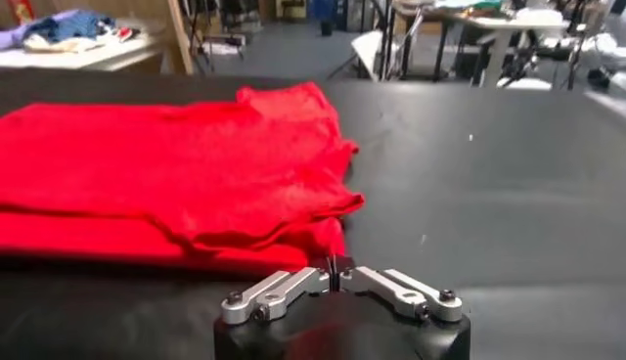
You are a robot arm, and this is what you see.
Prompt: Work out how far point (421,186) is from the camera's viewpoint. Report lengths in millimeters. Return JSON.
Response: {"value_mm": 339}

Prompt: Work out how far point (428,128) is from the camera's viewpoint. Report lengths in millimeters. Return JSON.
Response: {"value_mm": 456}

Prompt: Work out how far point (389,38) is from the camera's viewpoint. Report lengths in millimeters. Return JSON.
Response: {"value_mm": 2292}

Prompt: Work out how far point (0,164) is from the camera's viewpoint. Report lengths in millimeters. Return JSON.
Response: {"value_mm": 354}

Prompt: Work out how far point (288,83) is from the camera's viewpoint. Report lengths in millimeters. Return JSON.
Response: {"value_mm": 626}

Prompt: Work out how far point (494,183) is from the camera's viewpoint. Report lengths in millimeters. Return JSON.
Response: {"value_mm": 341}

